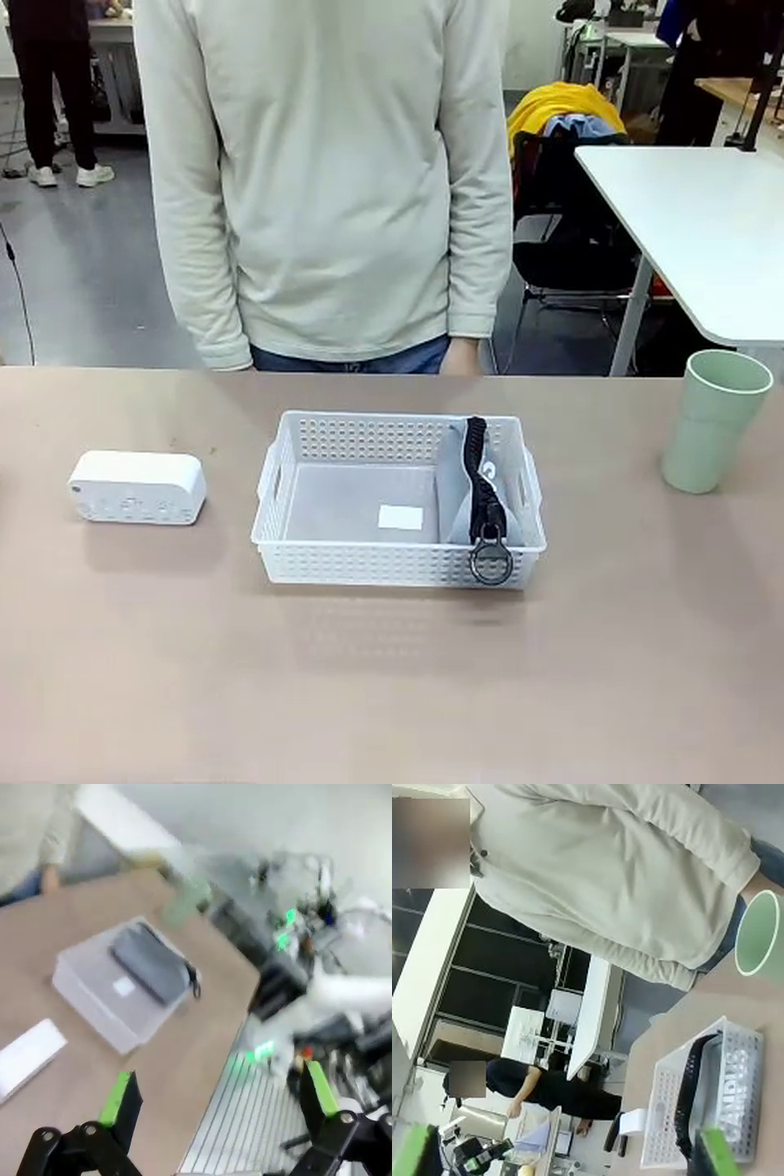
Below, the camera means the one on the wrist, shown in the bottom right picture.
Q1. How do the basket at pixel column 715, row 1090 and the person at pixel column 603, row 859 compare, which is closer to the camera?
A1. The basket.

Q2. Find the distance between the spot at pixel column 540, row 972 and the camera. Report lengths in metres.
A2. 5.87 m.

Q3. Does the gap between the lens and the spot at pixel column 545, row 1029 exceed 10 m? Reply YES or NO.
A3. NO.

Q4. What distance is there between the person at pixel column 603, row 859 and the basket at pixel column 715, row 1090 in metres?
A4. 0.45 m.

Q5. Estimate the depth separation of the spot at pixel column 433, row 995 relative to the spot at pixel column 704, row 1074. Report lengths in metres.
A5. 4.65 m.

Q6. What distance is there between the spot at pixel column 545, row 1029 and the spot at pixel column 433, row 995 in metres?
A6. 1.36 m.

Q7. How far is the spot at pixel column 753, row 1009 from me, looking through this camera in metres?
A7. 0.74 m.

